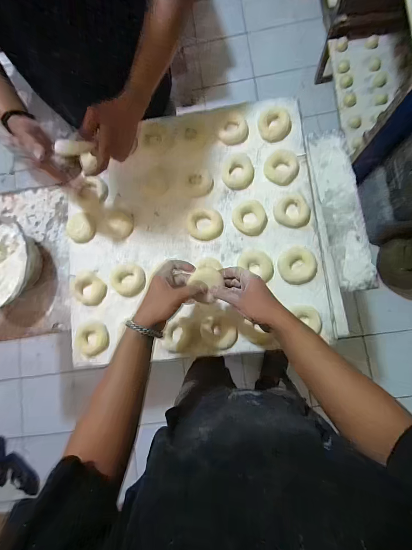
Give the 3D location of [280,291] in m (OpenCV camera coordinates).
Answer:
(0.160, 0.035, 0.587)

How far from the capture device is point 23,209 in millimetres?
745

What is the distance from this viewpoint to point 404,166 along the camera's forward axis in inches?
40.36

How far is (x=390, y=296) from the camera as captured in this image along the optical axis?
4.637ft

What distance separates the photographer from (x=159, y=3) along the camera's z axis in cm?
45.1

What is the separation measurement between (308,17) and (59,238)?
2045 mm

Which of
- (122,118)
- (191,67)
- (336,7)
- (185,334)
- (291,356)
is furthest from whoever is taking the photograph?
(191,67)

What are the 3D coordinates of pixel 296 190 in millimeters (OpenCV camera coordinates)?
(202, -189, 611)

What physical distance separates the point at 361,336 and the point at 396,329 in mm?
190

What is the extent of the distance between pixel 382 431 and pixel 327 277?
33.3 cm

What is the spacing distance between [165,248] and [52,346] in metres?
1.355

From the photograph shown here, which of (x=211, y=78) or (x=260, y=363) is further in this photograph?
(x=211, y=78)

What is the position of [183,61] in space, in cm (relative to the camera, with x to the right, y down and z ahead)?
(-11.9, -111.8, 143.7)

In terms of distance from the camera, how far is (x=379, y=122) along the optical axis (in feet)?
3.368

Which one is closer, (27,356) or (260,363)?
(260,363)

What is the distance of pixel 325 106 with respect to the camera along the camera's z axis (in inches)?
62.62

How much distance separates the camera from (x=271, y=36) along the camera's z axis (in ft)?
5.543

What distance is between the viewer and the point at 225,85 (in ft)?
5.387

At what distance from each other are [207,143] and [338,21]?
120.5 cm

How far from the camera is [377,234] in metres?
1.321

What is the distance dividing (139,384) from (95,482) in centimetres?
12.5

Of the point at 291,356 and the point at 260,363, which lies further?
the point at 260,363

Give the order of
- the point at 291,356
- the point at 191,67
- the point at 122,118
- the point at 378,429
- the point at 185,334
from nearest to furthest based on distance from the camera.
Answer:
the point at 378,429 < the point at 291,356 < the point at 122,118 < the point at 185,334 < the point at 191,67
